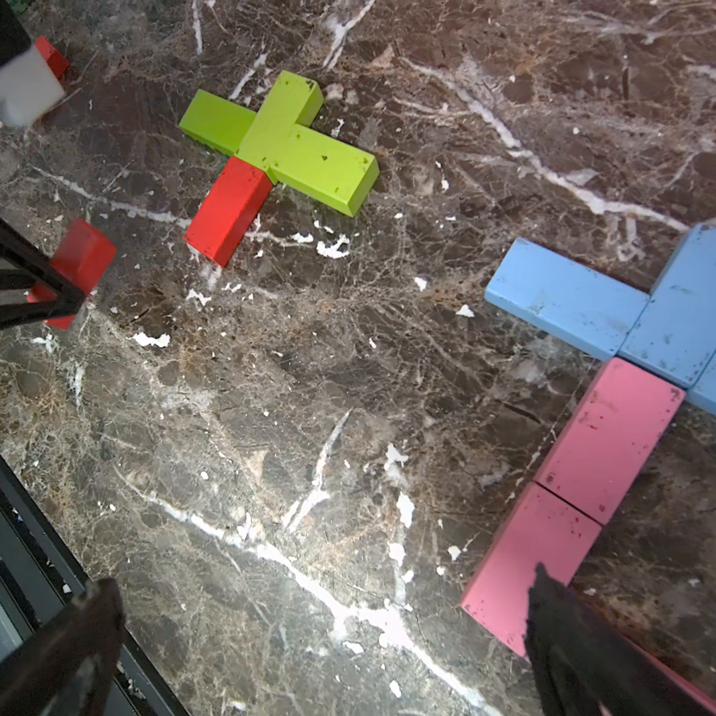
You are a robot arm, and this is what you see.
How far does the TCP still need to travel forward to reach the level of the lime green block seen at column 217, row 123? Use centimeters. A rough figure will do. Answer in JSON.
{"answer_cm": 25}
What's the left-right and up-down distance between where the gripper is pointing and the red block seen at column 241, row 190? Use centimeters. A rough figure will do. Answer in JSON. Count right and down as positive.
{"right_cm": -5, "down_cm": -7}
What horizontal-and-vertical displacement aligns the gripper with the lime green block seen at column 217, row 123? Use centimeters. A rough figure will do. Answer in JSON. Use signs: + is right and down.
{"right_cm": -7, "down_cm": -10}
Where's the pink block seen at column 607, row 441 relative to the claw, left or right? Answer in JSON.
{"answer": "right"}
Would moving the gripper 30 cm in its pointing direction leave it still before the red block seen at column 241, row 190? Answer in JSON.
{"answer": false}
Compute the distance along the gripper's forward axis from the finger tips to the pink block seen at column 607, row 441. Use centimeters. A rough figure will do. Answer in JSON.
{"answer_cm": 8}
